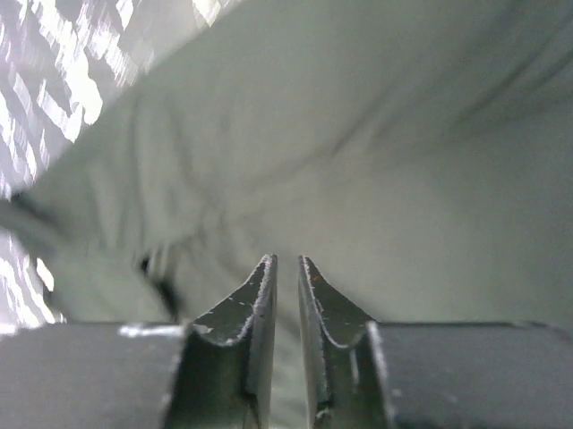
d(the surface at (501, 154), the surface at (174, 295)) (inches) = 11
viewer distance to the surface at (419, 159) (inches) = 7
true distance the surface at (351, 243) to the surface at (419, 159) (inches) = 3
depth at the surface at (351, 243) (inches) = 9
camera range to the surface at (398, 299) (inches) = 9
